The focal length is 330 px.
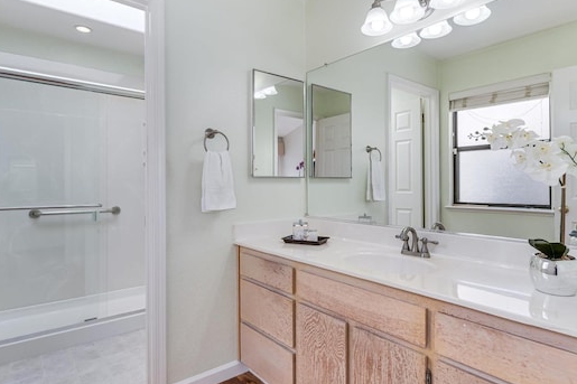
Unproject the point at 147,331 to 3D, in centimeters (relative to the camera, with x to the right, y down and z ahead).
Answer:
(-73, 72, 182)

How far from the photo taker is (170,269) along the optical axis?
6.06ft

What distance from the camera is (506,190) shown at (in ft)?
4.55

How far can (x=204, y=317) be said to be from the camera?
77.4 inches

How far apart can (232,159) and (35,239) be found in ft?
6.54

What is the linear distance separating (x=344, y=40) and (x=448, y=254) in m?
1.41

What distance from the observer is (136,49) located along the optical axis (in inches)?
117

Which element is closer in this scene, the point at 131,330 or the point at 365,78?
the point at 365,78

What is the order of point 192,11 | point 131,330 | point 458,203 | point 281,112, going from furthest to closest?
point 131,330 > point 281,112 > point 192,11 > point 458,203

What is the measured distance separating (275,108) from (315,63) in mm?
441

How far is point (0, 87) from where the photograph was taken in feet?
8.73

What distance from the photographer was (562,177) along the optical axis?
118 centimetres

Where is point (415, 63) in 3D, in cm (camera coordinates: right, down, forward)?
(66, -67, 168)

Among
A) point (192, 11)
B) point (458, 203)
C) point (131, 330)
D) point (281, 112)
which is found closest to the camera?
point (458, 203)

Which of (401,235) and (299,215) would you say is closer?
(401,235)

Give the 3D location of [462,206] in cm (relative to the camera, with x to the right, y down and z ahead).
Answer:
(82, 7, 154)

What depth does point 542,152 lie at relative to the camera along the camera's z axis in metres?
1.03

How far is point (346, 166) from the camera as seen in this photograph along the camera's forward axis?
83.8 inches

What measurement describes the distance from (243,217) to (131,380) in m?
1.14

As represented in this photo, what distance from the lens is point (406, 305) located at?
44.4 inches

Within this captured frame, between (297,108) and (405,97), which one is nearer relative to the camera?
(405,97)

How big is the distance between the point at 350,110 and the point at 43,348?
2.56m

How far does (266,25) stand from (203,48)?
496 millimetres
